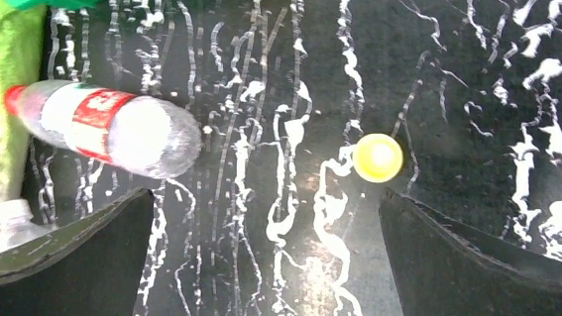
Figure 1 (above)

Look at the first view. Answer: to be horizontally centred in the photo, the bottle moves right.
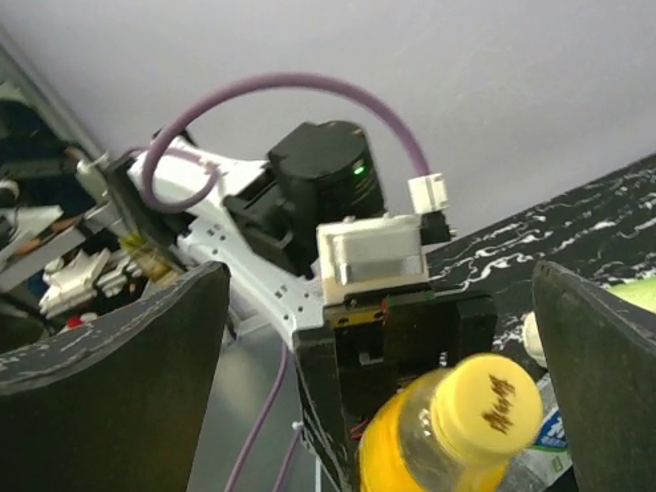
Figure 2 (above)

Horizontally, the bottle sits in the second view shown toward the right.
